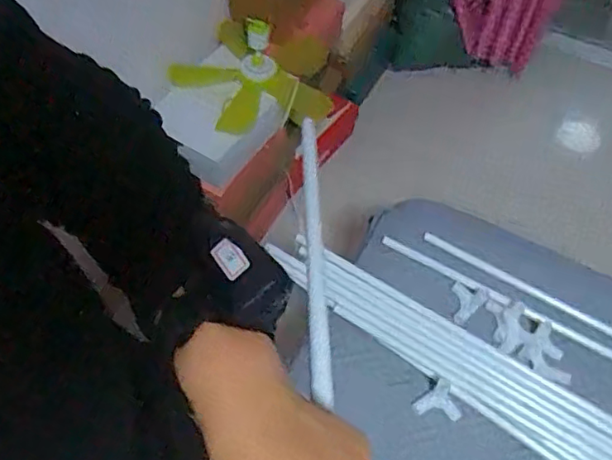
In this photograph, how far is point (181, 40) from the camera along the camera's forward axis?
4.789 ft

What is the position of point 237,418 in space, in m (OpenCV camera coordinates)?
(-0.035, 0.097, 0.302)

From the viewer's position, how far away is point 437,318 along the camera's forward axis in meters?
0.941

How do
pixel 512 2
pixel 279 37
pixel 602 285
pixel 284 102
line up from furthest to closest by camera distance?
pixel 512 2 → pixel 279 37 → pixel 284 102 → pixel 602 285

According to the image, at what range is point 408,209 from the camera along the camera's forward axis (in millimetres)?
1103

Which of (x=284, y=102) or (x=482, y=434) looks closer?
(x=482, y=434)

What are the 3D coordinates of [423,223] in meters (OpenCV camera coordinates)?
(0.213, -0.011, 1.062)

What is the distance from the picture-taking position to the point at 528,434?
0.849 meters

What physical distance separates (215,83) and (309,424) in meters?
1.093

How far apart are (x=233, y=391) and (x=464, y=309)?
722 mm

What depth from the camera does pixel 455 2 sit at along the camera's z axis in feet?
6.420

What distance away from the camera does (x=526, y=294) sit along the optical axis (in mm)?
958

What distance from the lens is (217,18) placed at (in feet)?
4.577

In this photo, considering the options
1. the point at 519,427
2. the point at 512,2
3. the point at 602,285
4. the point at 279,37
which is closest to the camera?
the point at 519,427

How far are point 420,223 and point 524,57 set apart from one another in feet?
3.998

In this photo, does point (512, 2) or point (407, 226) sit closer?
point (407, 226)

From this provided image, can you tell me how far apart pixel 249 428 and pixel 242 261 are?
85 mm

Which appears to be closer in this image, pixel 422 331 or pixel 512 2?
pixel 422 331

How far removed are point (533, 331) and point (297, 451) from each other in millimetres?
737

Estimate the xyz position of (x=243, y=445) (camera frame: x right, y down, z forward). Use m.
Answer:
(-0.032, 0.109, 0.297)

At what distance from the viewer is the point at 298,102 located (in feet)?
4.370

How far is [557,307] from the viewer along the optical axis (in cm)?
94.3

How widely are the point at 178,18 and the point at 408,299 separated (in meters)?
0.916
